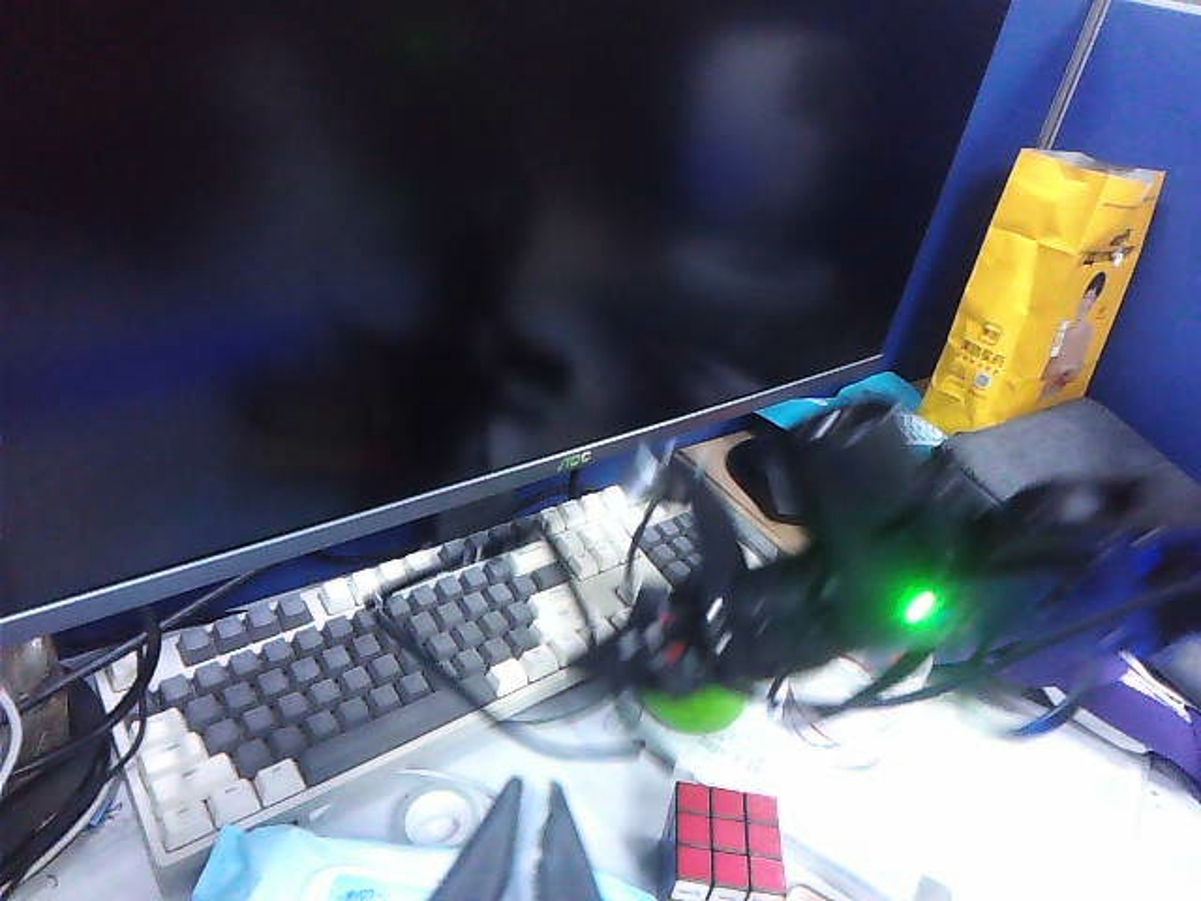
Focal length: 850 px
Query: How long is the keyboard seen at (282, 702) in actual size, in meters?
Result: Roughly 0.354 meters at its longest.
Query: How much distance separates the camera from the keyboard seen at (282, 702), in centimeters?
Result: Maybe 49.7 centimeters.
